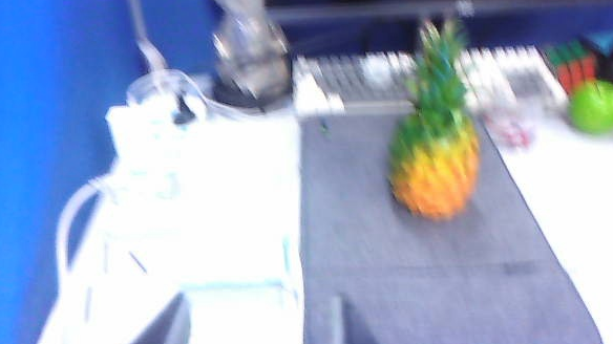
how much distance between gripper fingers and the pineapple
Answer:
17.7 in
